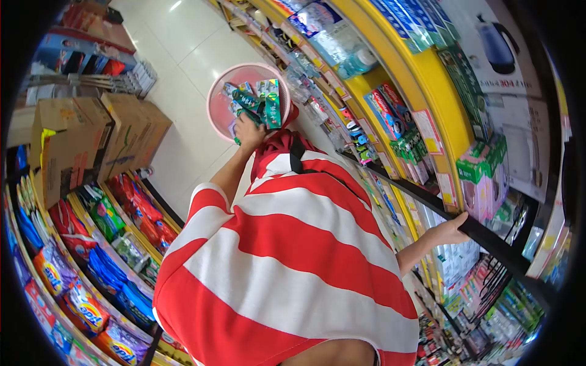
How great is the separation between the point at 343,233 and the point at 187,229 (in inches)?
7.16

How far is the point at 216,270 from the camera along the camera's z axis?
0.126 meters

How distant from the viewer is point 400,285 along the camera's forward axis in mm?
215

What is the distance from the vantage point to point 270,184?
28.0 cm

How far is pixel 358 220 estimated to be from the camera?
0.902 feet

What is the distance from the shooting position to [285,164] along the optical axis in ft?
1.216

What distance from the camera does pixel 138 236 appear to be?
86.7 cm

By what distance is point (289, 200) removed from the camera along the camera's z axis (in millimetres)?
231

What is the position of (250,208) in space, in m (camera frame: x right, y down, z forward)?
(-0.050, 0.029, 0.224)

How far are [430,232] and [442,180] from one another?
118mm

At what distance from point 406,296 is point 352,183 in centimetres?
25.1

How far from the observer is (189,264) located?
0.124m

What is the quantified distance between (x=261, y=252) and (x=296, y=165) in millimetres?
220

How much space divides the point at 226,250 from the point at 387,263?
221mm

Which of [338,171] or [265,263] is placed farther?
[338,171]

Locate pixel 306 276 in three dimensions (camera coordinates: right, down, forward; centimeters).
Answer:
(1.3, 8.1, 15.2)

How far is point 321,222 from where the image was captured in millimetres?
213

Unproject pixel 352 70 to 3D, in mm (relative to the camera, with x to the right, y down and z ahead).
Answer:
(148, -278, 380)

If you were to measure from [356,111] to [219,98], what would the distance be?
54.9 centimetres
